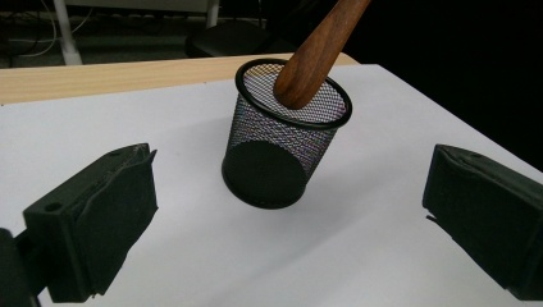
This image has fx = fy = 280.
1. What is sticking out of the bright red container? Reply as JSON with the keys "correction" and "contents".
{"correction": "The container is black, not bright red.", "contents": "a brown wooden object with a rounded end"}
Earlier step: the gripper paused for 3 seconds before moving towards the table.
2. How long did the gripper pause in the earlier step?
The gripper paused for 3 seconds.
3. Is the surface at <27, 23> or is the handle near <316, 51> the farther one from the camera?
surface at <27, 23>
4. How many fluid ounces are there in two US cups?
There are 16 US fluid ounces in two US cups.
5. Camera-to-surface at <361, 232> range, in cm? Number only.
25.3
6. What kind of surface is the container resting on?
It is resting on a plain white surface on top of a table.
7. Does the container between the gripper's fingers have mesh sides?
Yes, it has mesh sides.
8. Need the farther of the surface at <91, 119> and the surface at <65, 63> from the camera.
surface at <65, 63>
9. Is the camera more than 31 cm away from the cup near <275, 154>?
no
